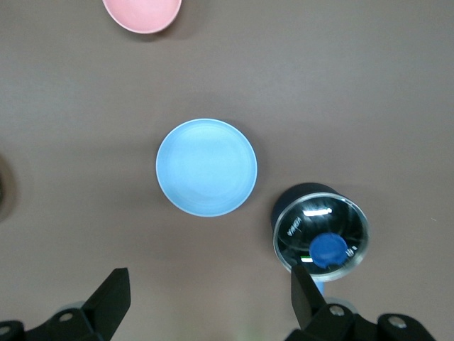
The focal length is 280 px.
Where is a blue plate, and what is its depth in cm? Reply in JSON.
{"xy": [206, 160], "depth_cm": 55.7}
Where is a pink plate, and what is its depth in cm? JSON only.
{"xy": [139, 15], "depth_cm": 48.8}
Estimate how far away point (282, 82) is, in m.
0.518
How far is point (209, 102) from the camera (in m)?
0.535
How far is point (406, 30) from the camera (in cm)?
48.7
